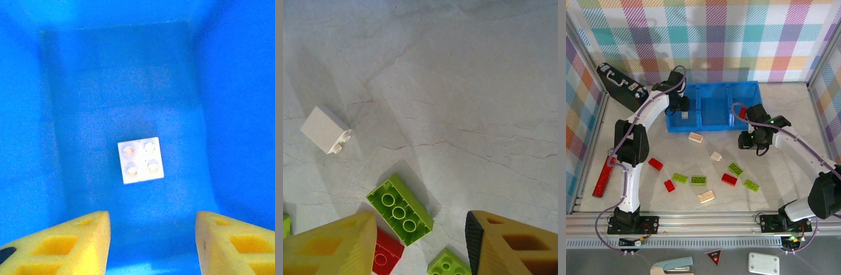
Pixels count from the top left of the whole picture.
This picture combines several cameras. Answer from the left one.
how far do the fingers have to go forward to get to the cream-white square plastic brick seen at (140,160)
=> 7.9 centimeters from the fingertips.
